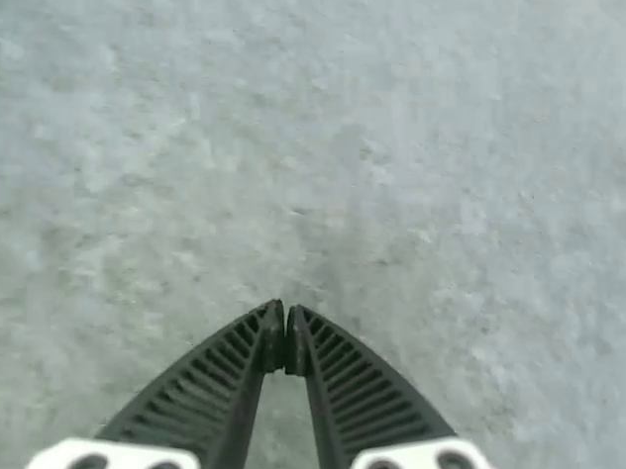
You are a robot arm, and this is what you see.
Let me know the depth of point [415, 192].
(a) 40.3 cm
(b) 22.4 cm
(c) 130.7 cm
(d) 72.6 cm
(b)
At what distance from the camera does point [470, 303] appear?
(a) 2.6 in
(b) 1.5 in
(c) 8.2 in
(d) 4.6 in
(c)
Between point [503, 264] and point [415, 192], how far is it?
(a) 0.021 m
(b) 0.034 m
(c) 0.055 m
(c)
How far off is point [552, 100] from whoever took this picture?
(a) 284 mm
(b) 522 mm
(a)
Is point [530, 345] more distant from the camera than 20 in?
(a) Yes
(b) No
(b)
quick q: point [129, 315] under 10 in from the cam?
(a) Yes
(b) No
(a)
